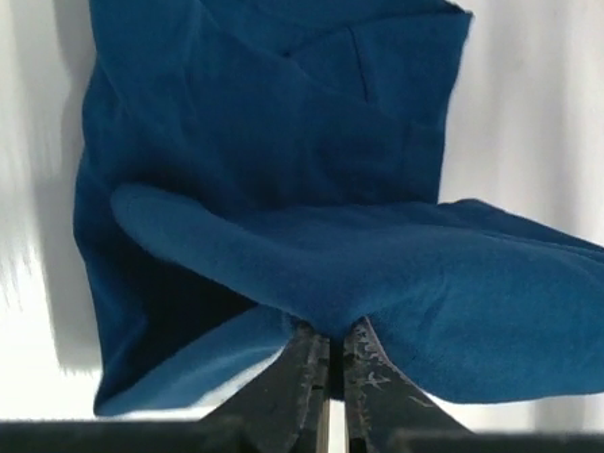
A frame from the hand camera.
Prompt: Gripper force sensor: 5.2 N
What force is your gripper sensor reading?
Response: 5.2 N

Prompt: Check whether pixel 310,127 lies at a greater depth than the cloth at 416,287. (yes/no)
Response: Yes.

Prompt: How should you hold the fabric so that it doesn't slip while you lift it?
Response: Pinch it firmly and lift slowly

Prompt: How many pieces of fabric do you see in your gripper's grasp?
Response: One

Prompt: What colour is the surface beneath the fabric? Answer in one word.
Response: White

